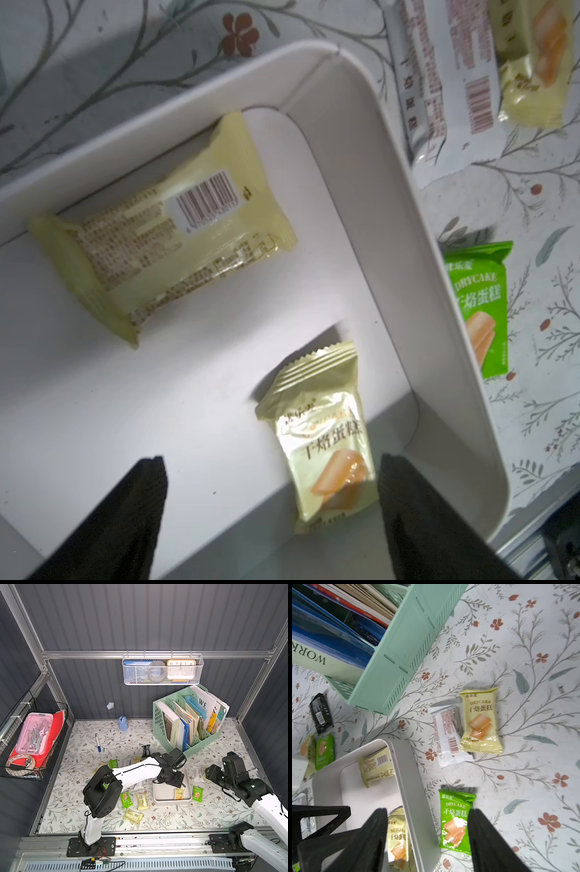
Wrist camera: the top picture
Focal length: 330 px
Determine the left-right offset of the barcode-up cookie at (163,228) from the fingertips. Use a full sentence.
The left-right offset of the barcode-up cookie at (163,228) with respect to the end effector is 0.037 meters to the left.
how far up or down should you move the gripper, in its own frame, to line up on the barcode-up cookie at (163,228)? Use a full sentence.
The vertical component of the barcode-up cookie at (163,228)'s offset from the gripper axis, in the wrist image, is 0.054 meters up.
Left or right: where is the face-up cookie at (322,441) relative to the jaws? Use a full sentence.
In the photo, the face-up cookie at (322,441) is found to the right of the gripper.
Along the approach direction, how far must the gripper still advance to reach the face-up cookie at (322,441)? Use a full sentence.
The face-up cookie at (322,441) lies ahead of the gripper tips, along the gripper axis, by 0.041 meters.
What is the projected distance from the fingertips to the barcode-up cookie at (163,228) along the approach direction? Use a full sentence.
The remaining forward travel before the fingers are even with the barcode-up cookie at (163,228) is 0.050 meters.
